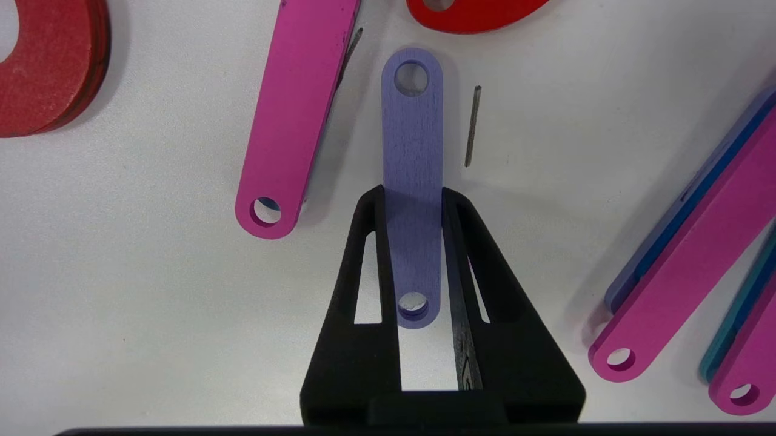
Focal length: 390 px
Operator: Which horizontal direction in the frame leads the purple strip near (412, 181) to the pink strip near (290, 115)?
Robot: left
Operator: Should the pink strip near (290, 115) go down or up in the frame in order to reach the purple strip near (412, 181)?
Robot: down
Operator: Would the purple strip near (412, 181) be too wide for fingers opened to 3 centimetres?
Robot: no
